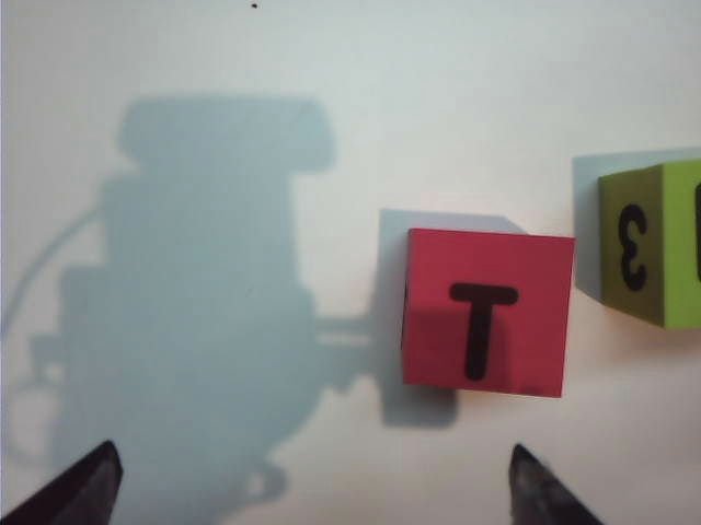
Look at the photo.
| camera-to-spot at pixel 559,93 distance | 19.9 cm |
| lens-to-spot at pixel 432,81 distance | 20.2 cm |
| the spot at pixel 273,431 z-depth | 21.8 cm |
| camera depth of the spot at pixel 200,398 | 22.0 cm |
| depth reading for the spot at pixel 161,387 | 22.1 cm |
